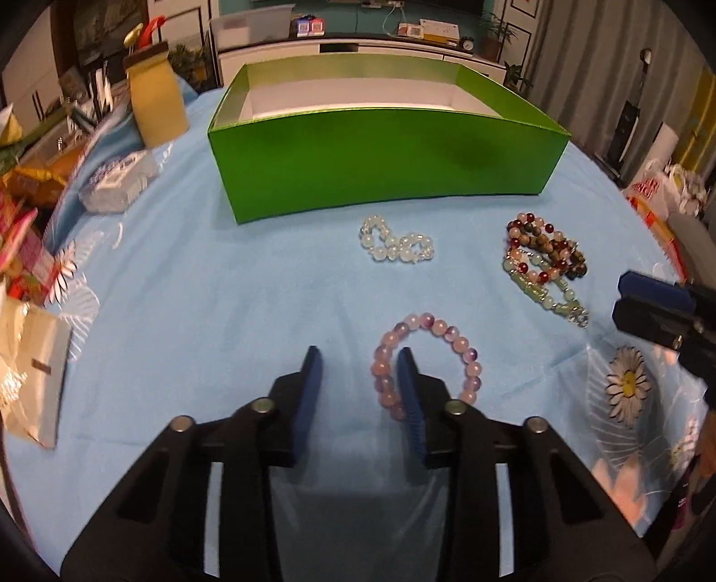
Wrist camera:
I want to know how far point (386,470) is from the camera. Reply in plain English.
Answer: Depth: 0.101 m.
I want to know how far point (443,479) is from the camera. Reply in plain English.
Answer: Depth: 0.099 m.
I want to know how far point (369,323) is from the camera. Reply in plain English.
Answer: Depth: 0.140 m.
I want to know how far point (451,249) is from the camera. Reply in plain English.
Answer: Depth: 0.170 m.
I want to know how far point (287,360) is from the camera. Reply in plain English.
Answer: Depth: 0.127 m.
I want to know how far point (193,107) is from the camera. Reply in plain English.
Answer: Depth: 0.307 m.
what is distance of point (349,121) to the camera
Reply in plain English.
Answer: It's roughly 0.130 m from the lens.
